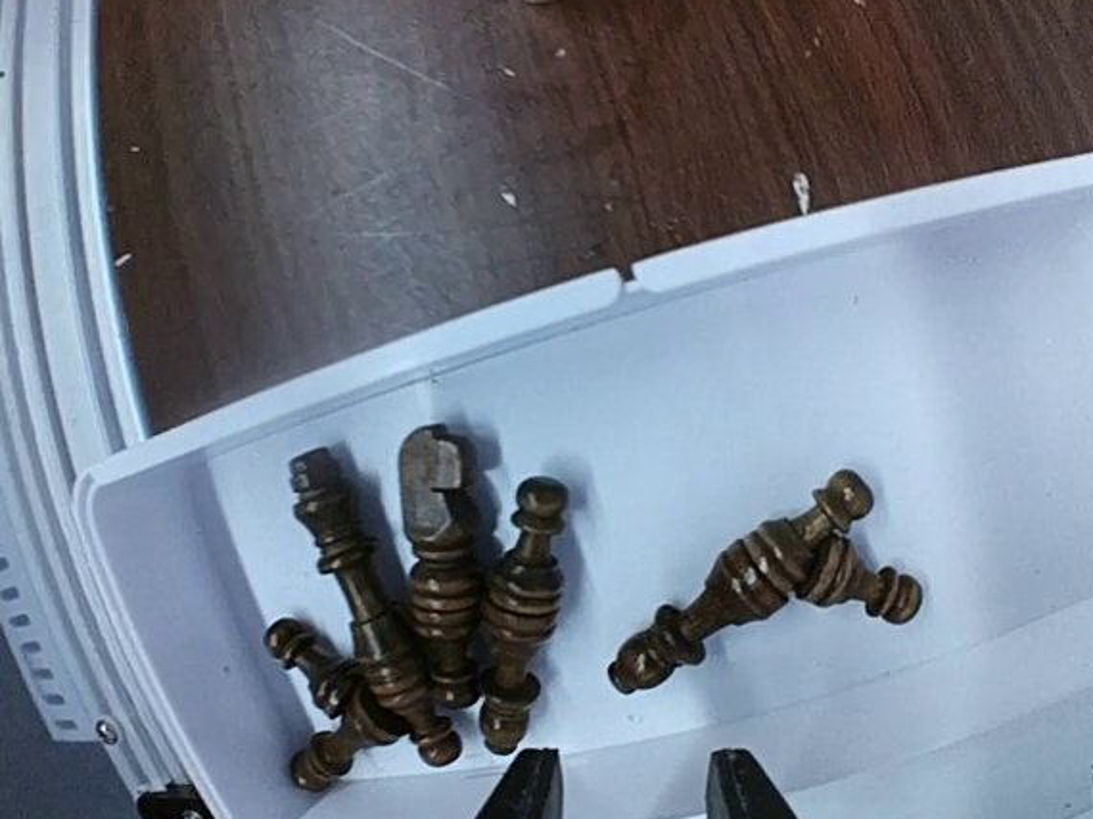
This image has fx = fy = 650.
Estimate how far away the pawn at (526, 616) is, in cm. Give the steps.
Physical size ≈ 1.5 cm
Endpoints: (484, 606), (555, 623)
Size in pixels = √((555 - 484)² + (623 - 606)²) = 73 px
Depth = focal length · physical size / size in pixels = 650 · 1.5 / 73 = 13.4 cm
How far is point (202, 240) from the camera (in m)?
0.143
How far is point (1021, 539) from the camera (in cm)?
13.3
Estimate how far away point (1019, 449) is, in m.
0.131
